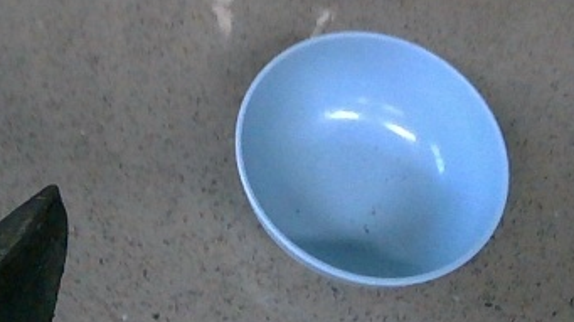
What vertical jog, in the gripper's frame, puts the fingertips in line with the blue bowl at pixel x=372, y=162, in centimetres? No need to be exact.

Down: 17 centimetres.

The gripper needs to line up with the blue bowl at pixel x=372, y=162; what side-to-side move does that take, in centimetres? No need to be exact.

Right: 5 centimetres.

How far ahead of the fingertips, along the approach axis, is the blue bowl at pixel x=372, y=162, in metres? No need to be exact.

~0.23 metres.

